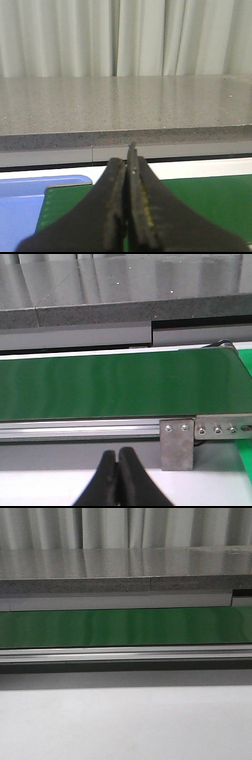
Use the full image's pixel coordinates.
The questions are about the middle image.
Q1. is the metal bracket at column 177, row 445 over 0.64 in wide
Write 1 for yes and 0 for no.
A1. 1

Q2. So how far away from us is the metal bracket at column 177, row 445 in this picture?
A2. around 30.5 cm

